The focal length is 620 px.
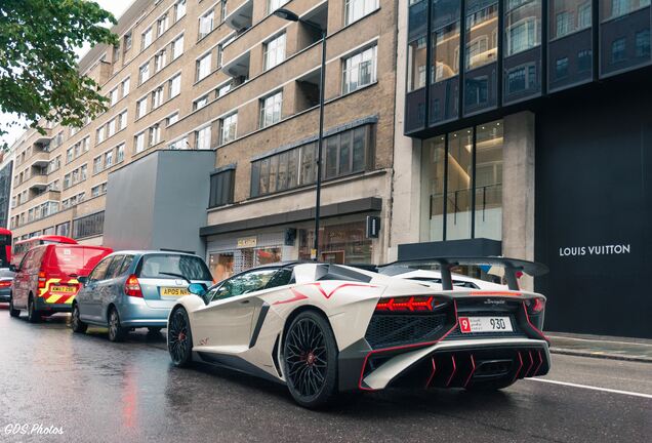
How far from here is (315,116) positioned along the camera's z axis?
25.5 metres

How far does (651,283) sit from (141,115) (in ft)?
129

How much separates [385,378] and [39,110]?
1612 centimetres

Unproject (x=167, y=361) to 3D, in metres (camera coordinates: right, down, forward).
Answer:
(-1.97, 1.74, 7.76)

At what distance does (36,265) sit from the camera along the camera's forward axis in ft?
47.9

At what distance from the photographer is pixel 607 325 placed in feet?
51.1

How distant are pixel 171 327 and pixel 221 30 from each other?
102 ft

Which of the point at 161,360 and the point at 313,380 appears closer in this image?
the point at 313,380

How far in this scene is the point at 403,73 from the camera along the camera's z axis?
2155cm

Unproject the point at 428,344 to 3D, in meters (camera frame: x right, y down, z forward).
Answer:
(0.73, 0.88, 4.47)

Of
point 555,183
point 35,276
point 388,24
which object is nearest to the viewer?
point 35,276

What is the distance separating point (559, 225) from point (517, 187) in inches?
62.1

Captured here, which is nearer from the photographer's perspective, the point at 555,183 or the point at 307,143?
the point at 555,183

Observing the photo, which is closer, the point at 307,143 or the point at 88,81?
the point at 88,81

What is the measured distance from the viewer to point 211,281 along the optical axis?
34.4 feet

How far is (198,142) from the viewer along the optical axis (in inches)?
1426

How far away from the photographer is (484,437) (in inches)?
161

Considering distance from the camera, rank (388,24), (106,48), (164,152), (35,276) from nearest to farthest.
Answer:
(35,276), (388,24), (164,152), (106,48)

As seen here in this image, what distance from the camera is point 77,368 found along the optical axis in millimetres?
6961

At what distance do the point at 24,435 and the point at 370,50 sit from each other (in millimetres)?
21524

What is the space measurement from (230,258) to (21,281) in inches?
623

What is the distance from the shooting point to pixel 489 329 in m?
4.83

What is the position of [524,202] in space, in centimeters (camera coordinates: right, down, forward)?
(553, -53, 1736)
